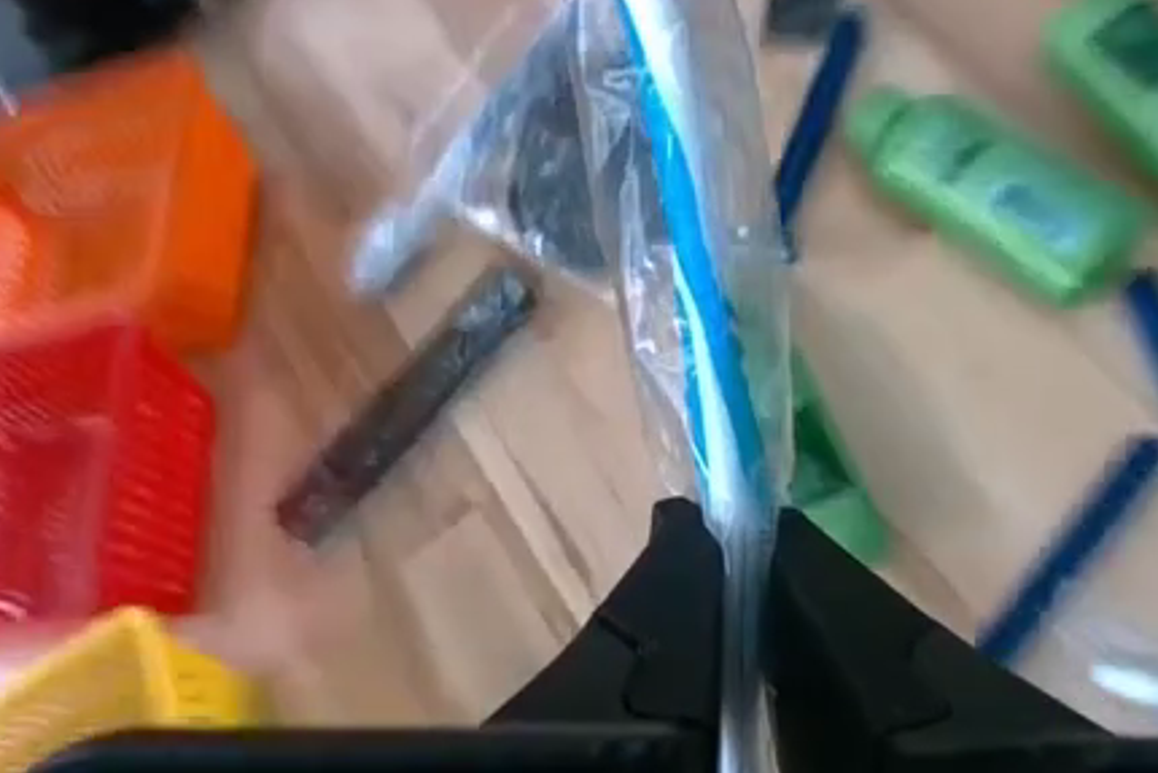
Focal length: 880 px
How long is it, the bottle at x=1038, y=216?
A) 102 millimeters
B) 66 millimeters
A)
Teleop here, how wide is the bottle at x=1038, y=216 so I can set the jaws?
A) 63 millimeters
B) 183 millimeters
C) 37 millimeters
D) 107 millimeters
C)
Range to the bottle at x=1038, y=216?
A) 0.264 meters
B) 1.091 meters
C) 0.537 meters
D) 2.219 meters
A)
